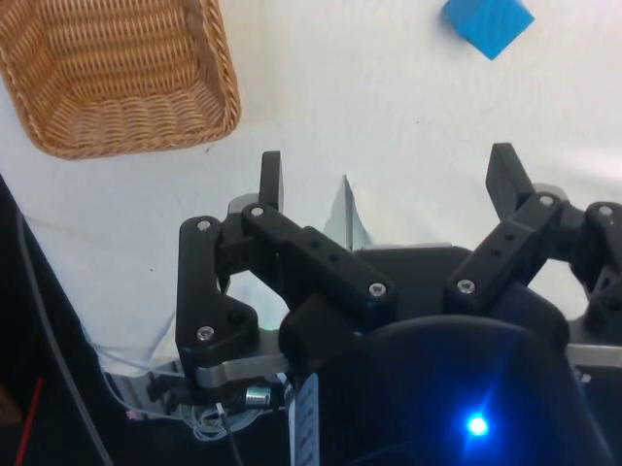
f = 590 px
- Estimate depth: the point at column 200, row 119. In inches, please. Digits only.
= 22.0
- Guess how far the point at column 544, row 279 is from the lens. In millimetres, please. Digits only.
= 838
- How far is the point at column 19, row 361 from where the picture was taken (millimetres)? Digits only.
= 1107
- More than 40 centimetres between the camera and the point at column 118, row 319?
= Yes.
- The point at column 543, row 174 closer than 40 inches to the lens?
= Yes.
